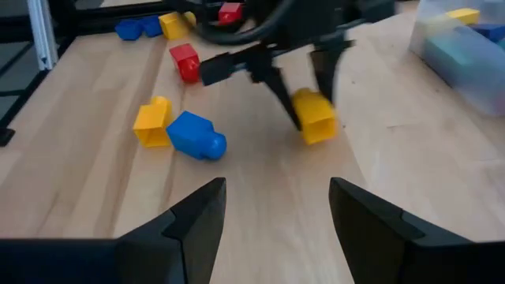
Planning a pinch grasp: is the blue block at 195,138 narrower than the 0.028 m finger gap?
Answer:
No
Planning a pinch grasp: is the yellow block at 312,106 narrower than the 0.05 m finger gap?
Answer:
Yes
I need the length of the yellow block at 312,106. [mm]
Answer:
55 mm
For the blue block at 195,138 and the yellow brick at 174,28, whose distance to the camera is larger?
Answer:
The yellow brick
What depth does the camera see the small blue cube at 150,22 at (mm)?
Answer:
449 mm
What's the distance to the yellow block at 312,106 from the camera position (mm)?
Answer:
252 mm
